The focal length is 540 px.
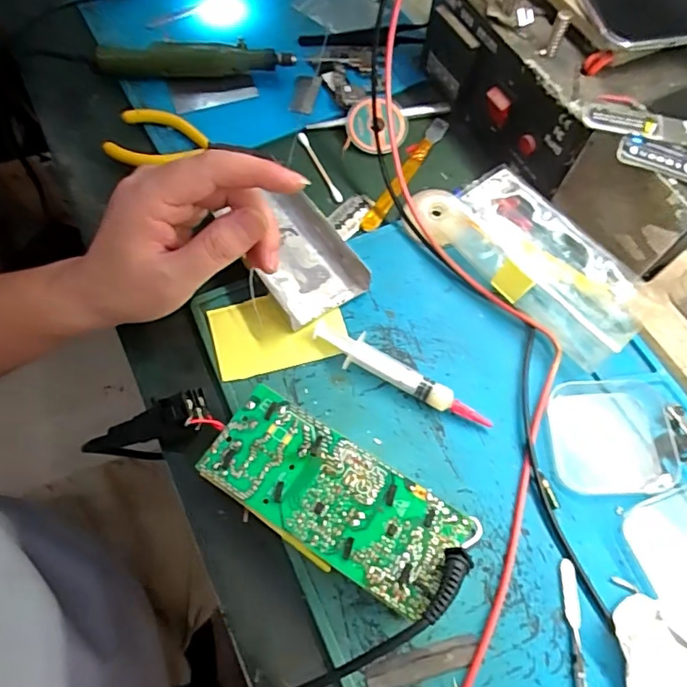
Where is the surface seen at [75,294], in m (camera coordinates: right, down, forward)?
(-0.147, -0.027, 0.295)

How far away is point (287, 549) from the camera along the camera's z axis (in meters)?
0.283

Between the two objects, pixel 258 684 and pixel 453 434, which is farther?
pixel 453 434

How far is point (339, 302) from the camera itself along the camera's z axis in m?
0.349

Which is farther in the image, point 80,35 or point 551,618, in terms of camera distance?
point 80,35

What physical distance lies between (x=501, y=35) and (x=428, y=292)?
17.0 cm

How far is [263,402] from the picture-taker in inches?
11.55

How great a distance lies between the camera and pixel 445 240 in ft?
1.195

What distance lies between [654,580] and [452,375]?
147 mm

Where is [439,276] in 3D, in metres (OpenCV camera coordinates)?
(0.064, -0.045, 0.361)

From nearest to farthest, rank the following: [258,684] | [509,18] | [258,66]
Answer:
1. [258,684]
2. [509,18]
3. [258,66]

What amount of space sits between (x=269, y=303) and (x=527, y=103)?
208 millimetres

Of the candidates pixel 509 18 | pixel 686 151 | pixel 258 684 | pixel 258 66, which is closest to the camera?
pixel 258 684

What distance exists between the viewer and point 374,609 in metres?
0.273

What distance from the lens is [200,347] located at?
333mm

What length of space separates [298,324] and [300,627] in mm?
169

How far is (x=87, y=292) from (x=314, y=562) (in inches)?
7.36

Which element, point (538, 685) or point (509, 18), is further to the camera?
point (509, 18)

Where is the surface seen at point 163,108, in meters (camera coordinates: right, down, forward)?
(-0.140, -0.183, 0.416)

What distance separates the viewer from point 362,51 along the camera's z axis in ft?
1.478

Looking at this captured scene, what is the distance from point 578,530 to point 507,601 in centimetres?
5.5

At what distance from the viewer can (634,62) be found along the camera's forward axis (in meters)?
0.316

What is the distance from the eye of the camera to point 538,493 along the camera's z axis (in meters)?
0.300
